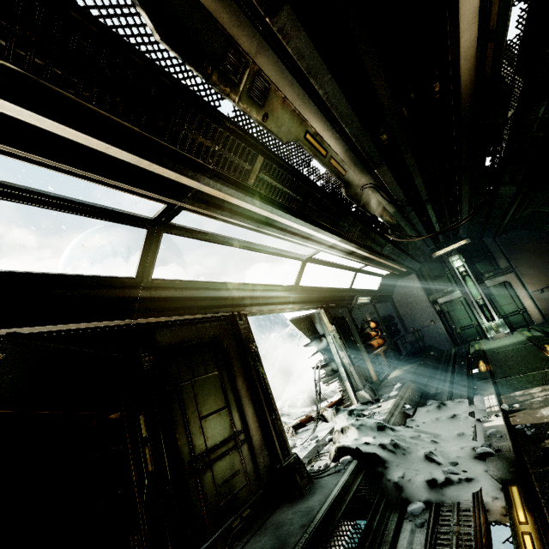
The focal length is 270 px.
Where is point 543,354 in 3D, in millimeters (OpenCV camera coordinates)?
(7420, 2213, 7574)

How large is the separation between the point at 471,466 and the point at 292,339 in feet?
68.9

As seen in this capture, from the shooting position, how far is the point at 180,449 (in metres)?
3.17

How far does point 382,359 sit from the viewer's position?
10.0m

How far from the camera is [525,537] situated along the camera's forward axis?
8.17ft

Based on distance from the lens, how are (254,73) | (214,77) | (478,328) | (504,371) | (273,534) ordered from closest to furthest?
1. (214,77)
2. (254,73)
3. (273,534)
4. (504,371)
5. (478,328)

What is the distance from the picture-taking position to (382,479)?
12.8 feet

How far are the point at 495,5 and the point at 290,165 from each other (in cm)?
242

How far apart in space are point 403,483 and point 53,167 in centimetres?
522

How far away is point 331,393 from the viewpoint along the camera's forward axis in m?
12.0

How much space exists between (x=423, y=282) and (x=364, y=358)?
7.94m

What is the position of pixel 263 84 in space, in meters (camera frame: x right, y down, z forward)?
(-0.10, -1.83, 2.64)

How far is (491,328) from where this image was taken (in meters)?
12.0

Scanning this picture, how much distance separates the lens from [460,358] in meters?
10.5

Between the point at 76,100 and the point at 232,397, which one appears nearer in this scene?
the point at 76,100

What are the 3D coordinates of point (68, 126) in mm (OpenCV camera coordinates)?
(-1364, -978, 1814)

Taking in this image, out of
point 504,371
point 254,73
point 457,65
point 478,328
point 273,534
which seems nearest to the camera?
point 254,73

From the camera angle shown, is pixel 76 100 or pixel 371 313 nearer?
pixel 76 100

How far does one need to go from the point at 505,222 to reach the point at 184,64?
11908 mm

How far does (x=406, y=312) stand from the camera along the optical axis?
14602 mm

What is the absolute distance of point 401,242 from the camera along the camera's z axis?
31.3 ft

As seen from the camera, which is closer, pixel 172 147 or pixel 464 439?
pixel 172 147

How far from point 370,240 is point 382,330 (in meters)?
5.82
